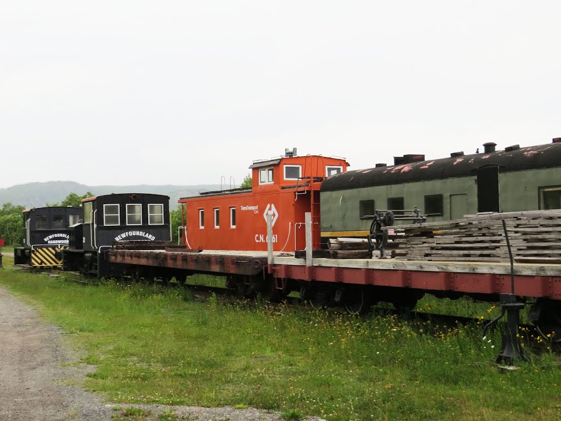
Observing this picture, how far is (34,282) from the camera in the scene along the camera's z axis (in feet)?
76.9

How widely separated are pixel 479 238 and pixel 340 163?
43.5 ft

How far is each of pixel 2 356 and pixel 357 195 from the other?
10621 millimetres

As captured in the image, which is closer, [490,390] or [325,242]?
[490,390]

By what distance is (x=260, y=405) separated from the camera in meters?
6.44

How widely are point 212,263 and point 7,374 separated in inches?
297

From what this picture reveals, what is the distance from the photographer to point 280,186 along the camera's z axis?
20.5 metres

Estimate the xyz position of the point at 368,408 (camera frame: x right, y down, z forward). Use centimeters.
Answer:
(86, 194, 620)

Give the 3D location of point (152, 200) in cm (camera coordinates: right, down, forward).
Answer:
(-496, -39, 2466)

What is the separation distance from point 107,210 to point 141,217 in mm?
1385

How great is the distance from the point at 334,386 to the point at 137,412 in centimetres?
218

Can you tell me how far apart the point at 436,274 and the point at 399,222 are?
22.5ft

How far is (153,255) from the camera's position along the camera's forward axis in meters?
18.6

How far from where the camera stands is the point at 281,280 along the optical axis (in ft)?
45.3

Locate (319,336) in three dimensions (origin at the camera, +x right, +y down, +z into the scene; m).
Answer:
(0.60, 1.93, 9.69)

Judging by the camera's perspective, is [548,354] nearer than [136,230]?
Yes

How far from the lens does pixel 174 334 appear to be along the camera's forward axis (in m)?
10.8

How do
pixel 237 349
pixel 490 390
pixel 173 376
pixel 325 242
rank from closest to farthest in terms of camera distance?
pixel 490 390
pixel 173 376
pixel 237 349
pixel 325 242

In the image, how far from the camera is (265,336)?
1021 centimetres

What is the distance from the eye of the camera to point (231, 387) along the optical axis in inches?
285

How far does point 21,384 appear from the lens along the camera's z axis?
762cm

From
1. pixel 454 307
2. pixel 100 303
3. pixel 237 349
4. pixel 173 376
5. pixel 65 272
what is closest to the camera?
pixel 173 376

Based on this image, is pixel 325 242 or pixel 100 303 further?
pixel 325 242
